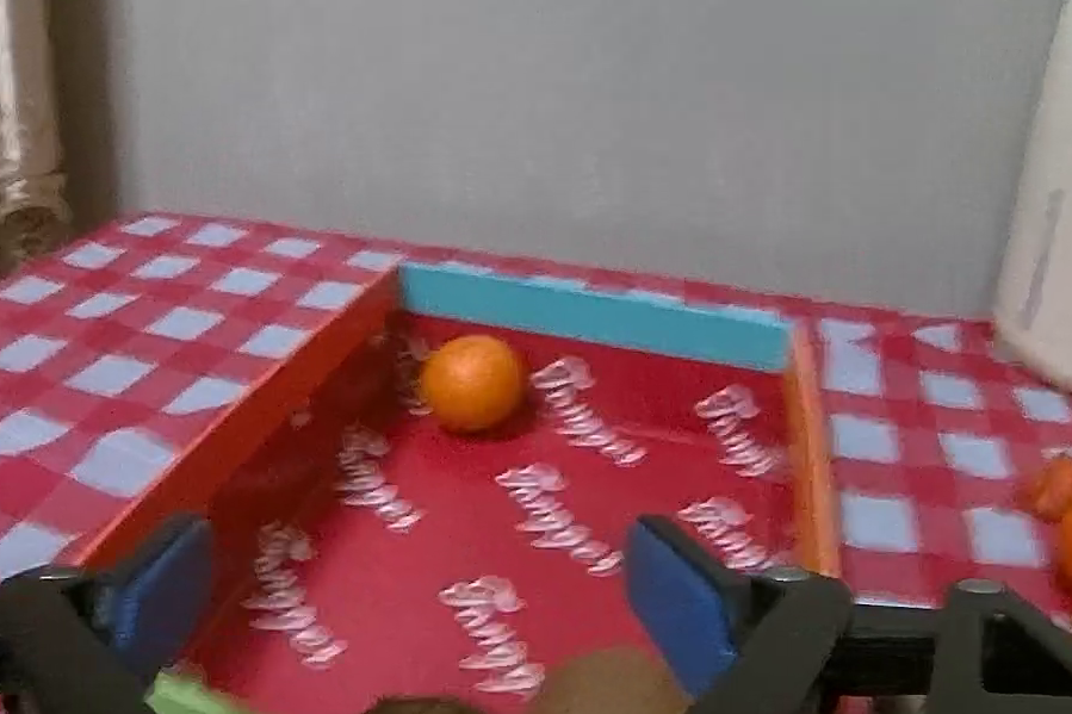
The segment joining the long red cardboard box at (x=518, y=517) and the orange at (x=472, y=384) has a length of 5.6 cm.
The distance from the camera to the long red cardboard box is 30.0 cm.
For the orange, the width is 4.1 cm.
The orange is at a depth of 33.1 cm.
